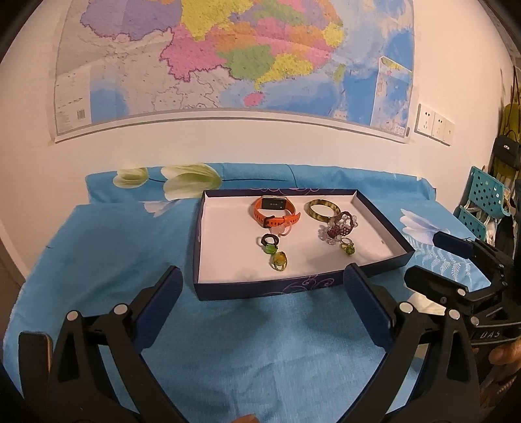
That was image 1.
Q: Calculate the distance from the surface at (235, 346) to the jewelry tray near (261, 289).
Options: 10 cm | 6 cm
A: 6 cm
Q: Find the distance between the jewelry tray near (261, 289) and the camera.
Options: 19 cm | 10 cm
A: 19 cm
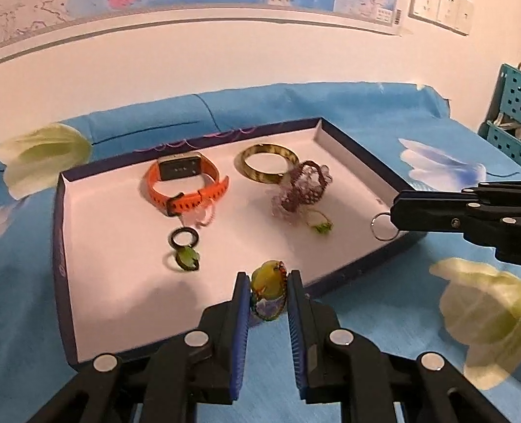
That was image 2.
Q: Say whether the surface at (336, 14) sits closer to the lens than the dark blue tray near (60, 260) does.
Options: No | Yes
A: No
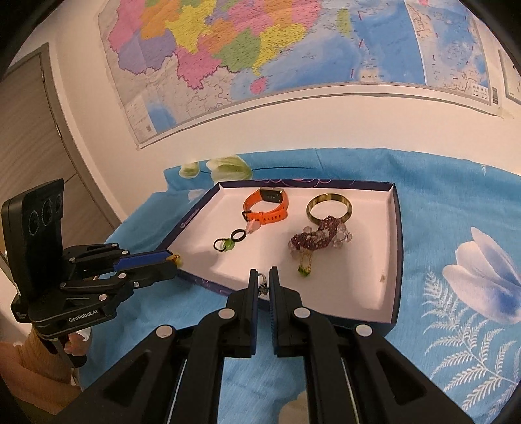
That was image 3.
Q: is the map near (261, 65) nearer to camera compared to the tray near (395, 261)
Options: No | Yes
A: No
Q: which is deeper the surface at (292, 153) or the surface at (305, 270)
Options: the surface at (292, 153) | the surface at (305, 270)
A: the surface at (292, 153)
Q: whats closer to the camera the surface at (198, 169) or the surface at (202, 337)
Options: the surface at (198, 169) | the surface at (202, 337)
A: the surface at (202, 337)
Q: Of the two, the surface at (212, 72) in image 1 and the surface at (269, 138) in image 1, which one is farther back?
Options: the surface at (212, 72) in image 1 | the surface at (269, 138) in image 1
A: the surface at (269, 138) in image 1
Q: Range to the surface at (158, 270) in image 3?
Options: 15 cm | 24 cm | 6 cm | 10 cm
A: 15 cm
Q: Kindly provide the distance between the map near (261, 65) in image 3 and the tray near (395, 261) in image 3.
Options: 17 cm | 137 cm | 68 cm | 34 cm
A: 34 cm
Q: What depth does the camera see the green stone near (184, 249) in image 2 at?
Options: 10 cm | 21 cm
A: 21 cm
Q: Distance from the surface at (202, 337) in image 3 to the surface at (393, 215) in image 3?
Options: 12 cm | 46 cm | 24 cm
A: 24 cm
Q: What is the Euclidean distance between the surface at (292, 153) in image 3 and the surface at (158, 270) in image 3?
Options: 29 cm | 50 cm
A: 29 cm
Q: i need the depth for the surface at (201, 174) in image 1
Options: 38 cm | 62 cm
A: 38 cm
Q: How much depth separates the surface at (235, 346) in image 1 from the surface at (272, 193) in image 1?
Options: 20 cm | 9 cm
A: 20 cm
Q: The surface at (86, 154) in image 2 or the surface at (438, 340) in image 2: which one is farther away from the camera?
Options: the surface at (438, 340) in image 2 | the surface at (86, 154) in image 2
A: the surface at (86, 154) in image 2
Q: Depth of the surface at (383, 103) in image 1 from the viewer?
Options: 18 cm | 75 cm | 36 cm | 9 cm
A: 36 cm
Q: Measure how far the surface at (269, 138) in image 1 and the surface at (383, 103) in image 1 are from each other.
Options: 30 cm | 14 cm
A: 30 cm
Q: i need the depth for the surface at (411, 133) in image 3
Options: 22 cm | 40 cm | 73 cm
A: 22 cm
